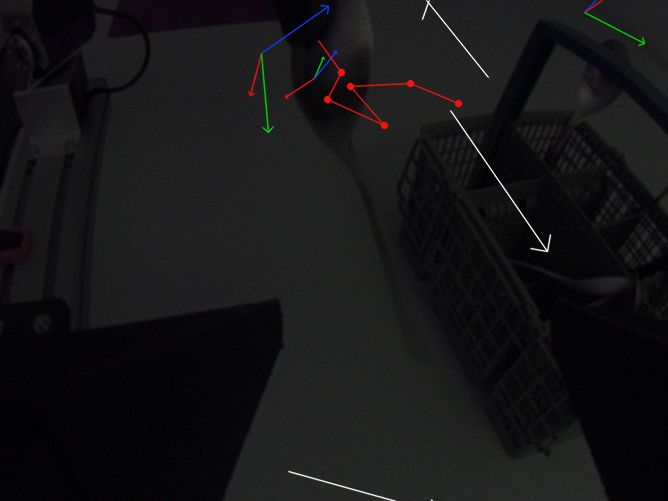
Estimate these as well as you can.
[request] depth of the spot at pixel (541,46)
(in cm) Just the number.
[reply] 28.2
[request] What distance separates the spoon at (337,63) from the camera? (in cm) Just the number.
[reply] 10.2
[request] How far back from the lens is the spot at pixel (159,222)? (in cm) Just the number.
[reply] 41.1
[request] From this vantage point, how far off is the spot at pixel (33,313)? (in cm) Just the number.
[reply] 29.4
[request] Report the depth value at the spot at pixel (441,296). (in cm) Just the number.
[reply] 34.7
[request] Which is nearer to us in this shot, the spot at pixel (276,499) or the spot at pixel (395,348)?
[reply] spot at pixel (276,499)
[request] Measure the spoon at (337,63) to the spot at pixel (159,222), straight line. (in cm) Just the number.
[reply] 34.5
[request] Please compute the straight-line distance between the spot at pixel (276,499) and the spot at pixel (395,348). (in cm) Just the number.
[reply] 14.1
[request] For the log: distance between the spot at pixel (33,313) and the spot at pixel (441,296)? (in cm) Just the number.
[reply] 29.0
